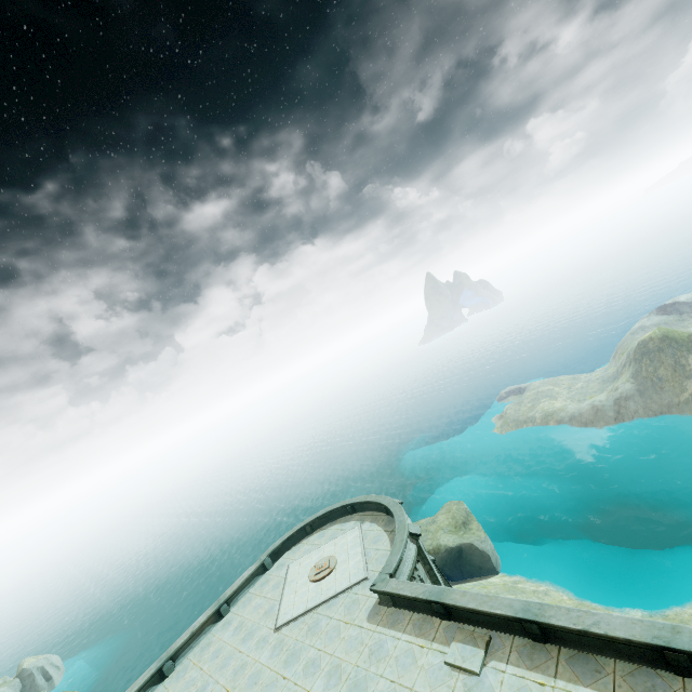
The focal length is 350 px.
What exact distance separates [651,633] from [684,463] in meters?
32.1

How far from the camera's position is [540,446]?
145ft

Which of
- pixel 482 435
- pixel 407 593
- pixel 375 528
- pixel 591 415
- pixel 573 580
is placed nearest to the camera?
pixel 407 593

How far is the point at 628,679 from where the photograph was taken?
9.39 meters

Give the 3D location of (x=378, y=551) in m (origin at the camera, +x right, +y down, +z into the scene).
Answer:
(1.93, 12.04, 20.22)

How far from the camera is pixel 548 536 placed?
1325 inches

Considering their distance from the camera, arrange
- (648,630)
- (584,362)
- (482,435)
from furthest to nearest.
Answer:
(584,362) > (482,435) > (648,630)

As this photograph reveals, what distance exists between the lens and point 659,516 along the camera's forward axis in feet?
101

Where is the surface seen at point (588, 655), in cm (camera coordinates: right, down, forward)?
(726, 927, 1035)

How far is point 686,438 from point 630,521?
9.71m

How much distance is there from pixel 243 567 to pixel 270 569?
4649 centimetres

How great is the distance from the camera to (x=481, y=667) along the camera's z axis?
11.5 meters

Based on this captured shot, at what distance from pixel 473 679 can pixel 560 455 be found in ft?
122

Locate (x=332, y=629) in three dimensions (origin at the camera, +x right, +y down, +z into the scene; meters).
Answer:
(-0.64, 13.48, 16.44)

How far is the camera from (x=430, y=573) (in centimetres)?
1964

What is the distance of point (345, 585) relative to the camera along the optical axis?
1880cm

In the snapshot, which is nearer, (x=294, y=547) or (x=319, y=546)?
(x=319, y=546)

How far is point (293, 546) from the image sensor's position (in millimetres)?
26172

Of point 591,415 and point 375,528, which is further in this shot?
point 591,415

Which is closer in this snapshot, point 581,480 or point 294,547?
point 294,547

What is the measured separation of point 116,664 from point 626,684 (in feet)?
241

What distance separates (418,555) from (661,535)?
1002 inches

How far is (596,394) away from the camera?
147 feet
